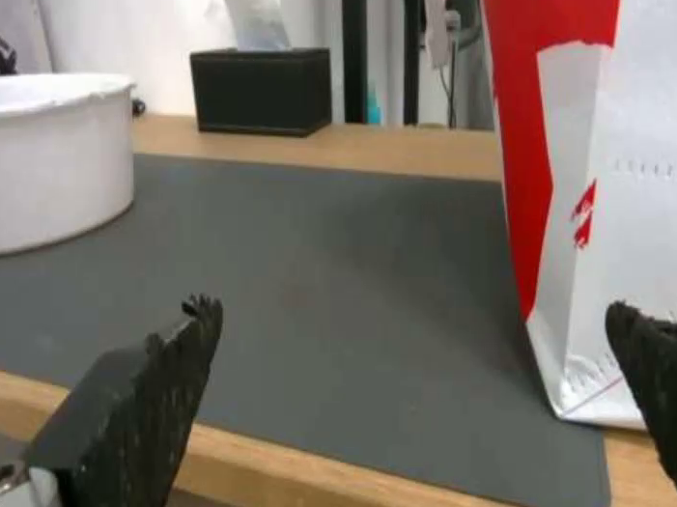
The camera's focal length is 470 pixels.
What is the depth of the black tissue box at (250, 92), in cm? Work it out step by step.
True span ≈ 22.9 cm
Edges: (194, 93), (331, 91)
Span in the image = √((331 - 194)² + (93 - 91)²) = 137 px
Depth = focal length × true span / span in the image = 470 × 22.9 / 137 = 78.6 cm
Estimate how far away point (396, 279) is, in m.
0.361
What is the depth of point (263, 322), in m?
0.319
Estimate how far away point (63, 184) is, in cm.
40.6
